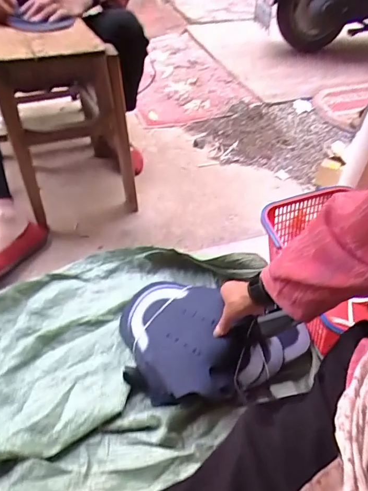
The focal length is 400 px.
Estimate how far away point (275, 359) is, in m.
0.73
